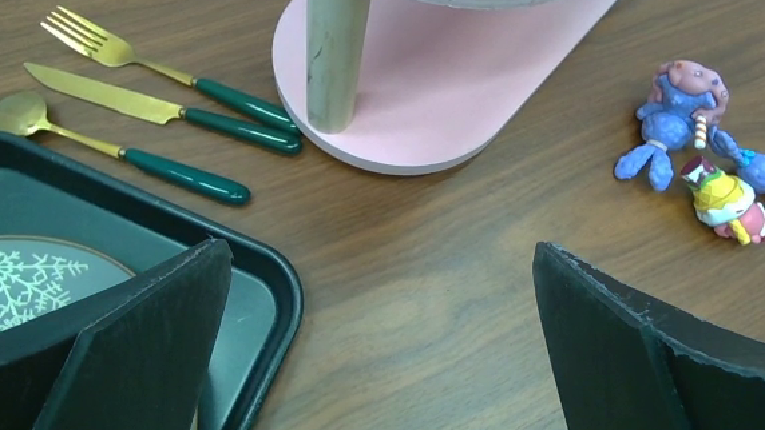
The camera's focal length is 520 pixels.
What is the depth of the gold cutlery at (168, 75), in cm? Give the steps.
Physical size ≈ 19.8 cm
Opposite edges: (45, 18), (291, 132)
Size in pixels = √((291 - 45)² + (132 - 18)²) = 271 px
Depth = focal length · physical size / size in pixels = 520 · 19.8 / 271 = 38.0 cm
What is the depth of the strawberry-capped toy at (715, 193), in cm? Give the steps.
Physical size ≈ 7.8 cm
Opposite edges: (686, 164), (763, 241)
Size in pixels = √((763 - 686)² + (241 - 164)²) = 109 px
Depth = focal length · physical size / size in pixels = 520 · 7.8 / 109 = 37.2 cm
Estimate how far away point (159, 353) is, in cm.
10.3
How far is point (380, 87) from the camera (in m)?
0.36
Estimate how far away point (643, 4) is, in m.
0.48
